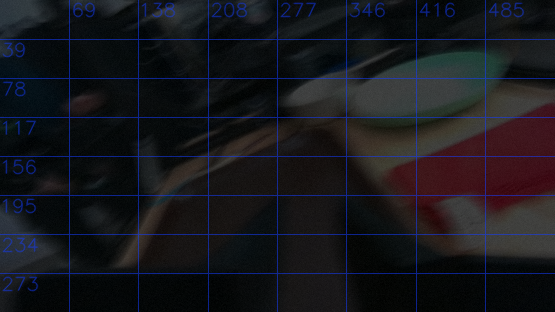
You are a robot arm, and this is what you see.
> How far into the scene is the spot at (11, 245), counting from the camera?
About 8.8 ft.
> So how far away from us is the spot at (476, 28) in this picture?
About 9.9 ft.
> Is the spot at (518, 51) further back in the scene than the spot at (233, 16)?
Yes.
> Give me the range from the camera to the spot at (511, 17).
About 9.5 ft.
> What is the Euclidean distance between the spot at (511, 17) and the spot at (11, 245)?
About 18.1 ft.
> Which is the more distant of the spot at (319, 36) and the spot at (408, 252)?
The spot at (319, 36).
